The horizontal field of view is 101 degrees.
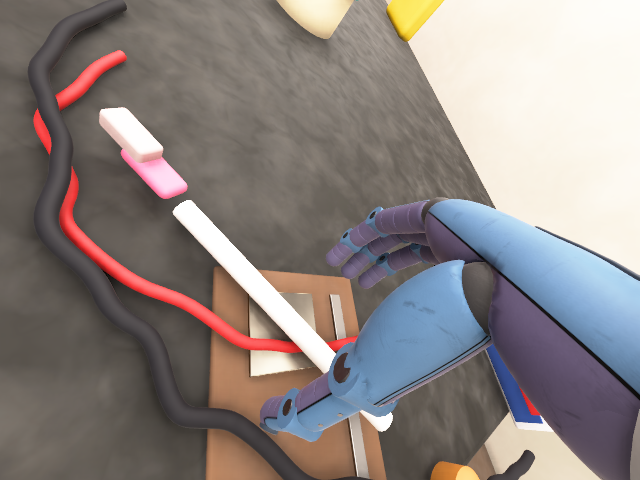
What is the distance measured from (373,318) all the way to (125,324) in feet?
0.448

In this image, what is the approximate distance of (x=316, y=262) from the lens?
0.268 m

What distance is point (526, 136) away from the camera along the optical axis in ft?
4.237

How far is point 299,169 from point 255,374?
22.1 centimetres

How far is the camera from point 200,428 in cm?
14.7

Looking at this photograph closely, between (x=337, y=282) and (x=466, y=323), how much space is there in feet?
0.635

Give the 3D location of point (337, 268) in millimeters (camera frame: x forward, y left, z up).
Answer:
(282, -19, -31)

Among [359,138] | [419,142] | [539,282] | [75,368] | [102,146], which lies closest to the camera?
[539,282]

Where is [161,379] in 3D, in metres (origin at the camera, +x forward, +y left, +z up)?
(0.143, 0.086, -0.076)

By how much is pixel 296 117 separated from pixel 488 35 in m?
1.714

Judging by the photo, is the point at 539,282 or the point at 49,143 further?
the point at 49,143

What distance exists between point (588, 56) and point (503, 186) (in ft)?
1.957

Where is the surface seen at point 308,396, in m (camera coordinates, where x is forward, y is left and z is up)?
(0.111, 0.005, -0.066)

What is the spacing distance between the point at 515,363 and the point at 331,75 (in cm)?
52.5

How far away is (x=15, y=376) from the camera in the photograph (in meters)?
0.125

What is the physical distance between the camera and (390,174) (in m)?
0.450

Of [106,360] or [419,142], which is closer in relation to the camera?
[106,360]

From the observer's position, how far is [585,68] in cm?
113.6

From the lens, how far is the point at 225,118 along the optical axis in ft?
0.904

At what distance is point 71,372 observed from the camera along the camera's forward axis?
13.7 centimetres

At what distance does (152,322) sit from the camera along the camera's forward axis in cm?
16.6

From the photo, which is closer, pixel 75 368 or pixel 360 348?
pixel 360 348

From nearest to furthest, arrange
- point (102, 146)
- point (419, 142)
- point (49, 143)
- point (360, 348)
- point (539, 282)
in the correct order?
point (539, 282)
point (360, 348)
point (49, 143)
point (102, 146)
point (419, 142)
